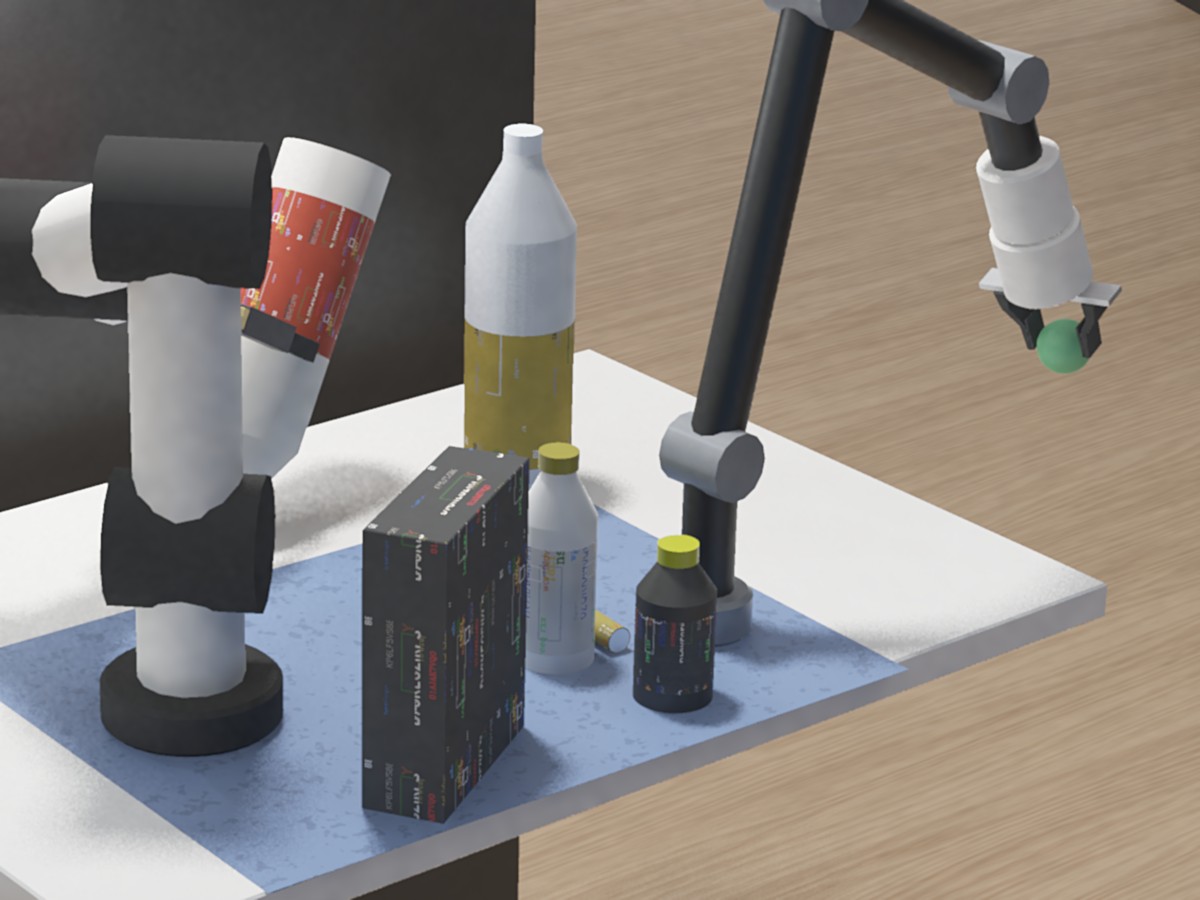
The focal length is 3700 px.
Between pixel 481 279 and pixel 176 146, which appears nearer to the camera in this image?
pixel 176 146

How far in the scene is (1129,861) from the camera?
4.416 m

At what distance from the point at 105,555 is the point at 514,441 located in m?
0.504

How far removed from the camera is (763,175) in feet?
8.781

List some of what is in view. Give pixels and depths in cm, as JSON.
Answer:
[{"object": "bottle", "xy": [304, 290], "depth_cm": 287.4}, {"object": "box", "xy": [444, 632], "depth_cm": 244.4}]

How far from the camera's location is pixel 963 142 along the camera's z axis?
6.994 metres

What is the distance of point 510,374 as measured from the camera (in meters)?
2.934

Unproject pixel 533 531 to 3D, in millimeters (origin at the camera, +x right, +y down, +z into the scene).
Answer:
(-48, 59, 2678)

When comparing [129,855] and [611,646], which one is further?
[611,646]

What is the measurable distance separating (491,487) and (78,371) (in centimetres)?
69.4

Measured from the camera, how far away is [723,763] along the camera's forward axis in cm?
462.3

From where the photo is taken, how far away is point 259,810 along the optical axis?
251.1 cm

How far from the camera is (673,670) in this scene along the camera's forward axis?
2.648m

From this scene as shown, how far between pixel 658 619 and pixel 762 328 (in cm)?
23.4

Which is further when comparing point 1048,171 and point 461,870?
point 461,870

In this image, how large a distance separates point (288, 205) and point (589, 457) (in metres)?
0.375

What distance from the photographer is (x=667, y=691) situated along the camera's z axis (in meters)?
2.655

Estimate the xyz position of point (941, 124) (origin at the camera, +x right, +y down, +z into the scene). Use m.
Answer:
(0.655, -0.624, 7.095)
